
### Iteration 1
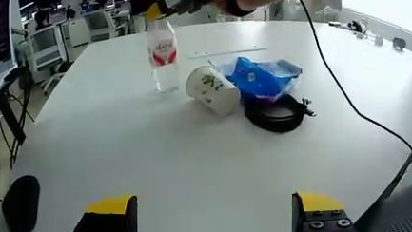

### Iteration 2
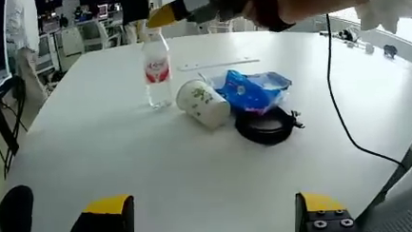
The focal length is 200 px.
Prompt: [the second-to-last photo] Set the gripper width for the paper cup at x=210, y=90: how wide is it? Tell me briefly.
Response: My estimate is 5.8 centimetres.

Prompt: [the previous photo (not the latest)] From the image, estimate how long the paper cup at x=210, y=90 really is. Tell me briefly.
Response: I'd put the paper cup at x=210, y=90 at 10.5 centimetres.

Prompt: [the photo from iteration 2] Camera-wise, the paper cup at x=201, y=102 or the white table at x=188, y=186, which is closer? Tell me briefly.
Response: The white table is closer to the camera.

